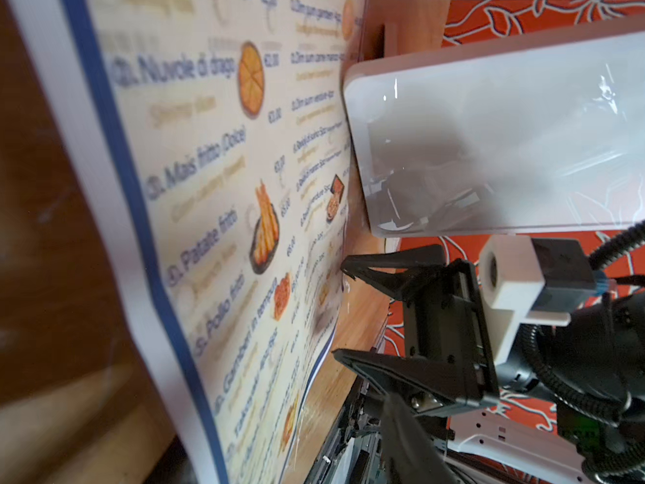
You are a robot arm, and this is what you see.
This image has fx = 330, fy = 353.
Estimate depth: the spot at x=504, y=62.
Its depth is about 16.5 centimeters.
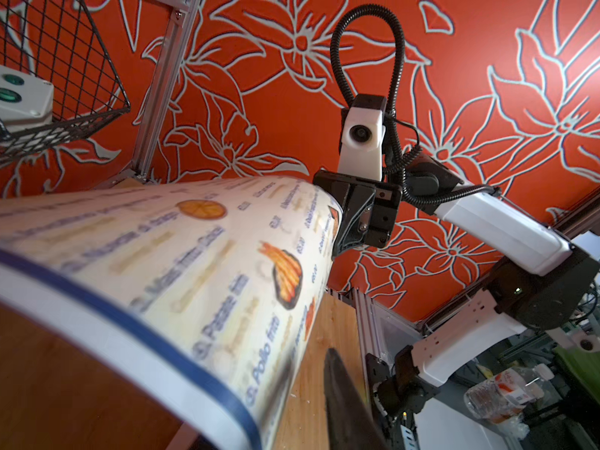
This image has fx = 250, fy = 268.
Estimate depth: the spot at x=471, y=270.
Its depth is about 77.8 centimeters.
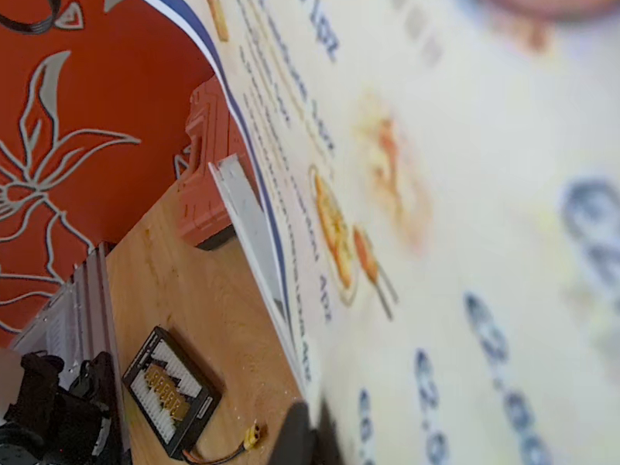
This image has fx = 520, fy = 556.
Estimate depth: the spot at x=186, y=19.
Its depth is about 17.6 centimeters.
